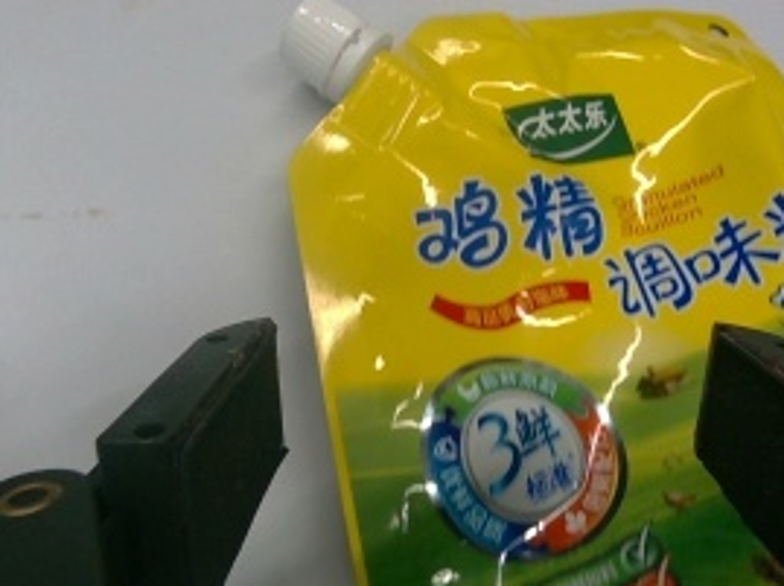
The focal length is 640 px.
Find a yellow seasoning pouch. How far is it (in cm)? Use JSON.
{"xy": [575, 190], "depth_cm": 15.6}
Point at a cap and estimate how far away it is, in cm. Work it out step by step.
Position in the image: (330, 42)
Endpoints: (298, 74), (354, 14)
Span in pixels = √((354 - 298)² + (74 - 14)²) = 82 px
True span ≈ 2.0 cm
Depth = focal length × true span / span in pixels = 640 × 2.0 / 82 = 15.6 cm
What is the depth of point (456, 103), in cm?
15.9
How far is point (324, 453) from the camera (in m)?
0.13
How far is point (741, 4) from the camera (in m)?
0.20
